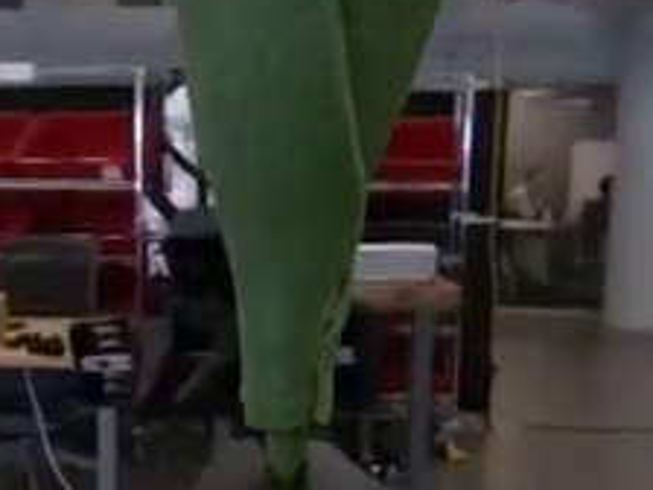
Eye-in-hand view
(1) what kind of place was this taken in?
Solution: an indoor workspace or workshop
(2) What's the camera depth reading for the leaves at (278, 444) in meters? Use a full sentence.
Solution: The distance from the camera to the leaves at (278, 444) is 0.10 metres.
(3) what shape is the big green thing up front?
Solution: long, tapering toward the bottom
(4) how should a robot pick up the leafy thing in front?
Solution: grip it gently near the stem so the leaves don't bend or tear.
